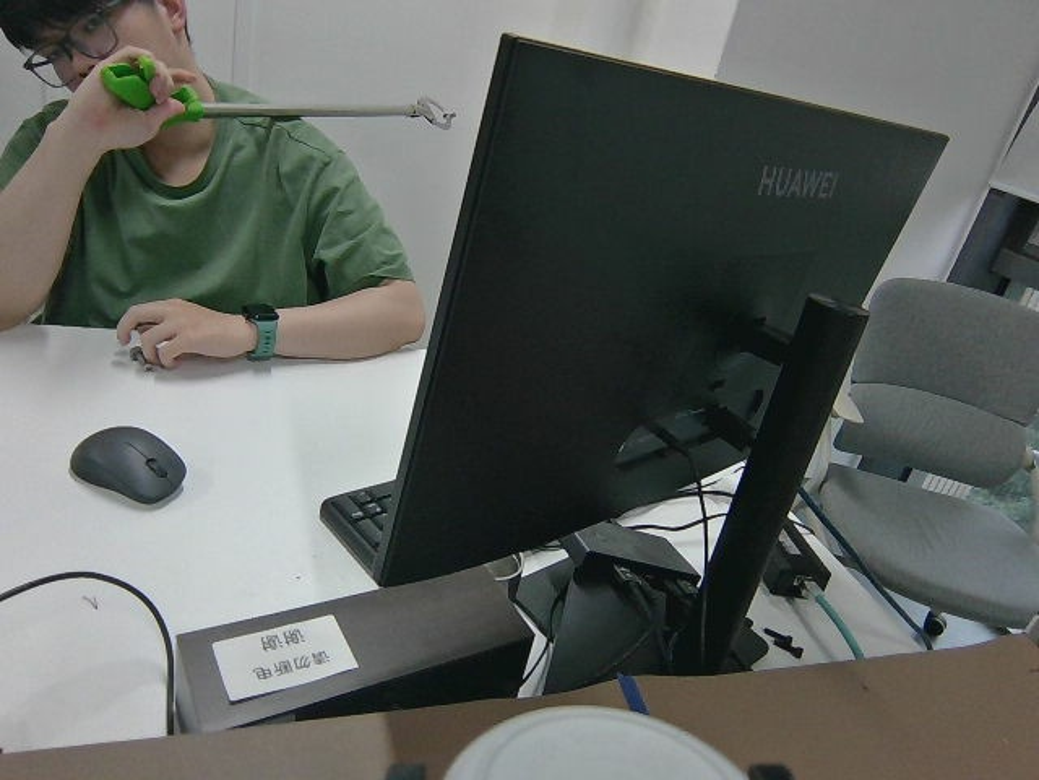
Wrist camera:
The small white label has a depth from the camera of 478 mm.
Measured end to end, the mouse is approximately 97 mm.
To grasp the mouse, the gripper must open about 64 mm.
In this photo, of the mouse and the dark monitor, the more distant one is the mouse.
